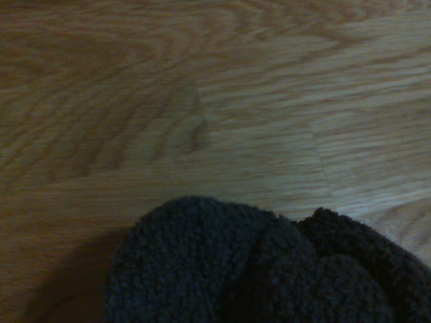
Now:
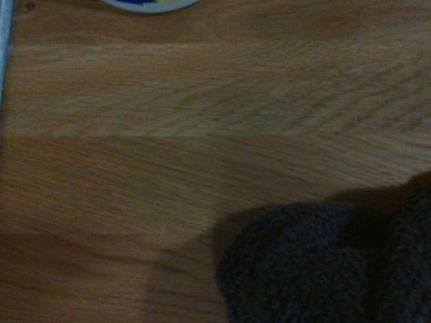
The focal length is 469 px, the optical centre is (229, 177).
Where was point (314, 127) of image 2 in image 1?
out of view
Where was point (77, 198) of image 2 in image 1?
out of view
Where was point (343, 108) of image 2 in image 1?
out of view
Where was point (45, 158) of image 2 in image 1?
out of view
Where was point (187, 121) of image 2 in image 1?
out of view
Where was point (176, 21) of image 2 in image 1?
out of view
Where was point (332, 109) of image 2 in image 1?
out of view
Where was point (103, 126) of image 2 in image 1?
out of view
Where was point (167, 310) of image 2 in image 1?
out of view
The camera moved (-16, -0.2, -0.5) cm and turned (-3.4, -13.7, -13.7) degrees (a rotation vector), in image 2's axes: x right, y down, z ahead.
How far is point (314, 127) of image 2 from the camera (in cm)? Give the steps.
In image 1: out of view, so can't triangulate
Depth by eye ≈ 23.8 cm
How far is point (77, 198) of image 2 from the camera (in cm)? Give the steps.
In image 1: out of view, so can't triangulate
Depth by eye ≈ 24.1 cm
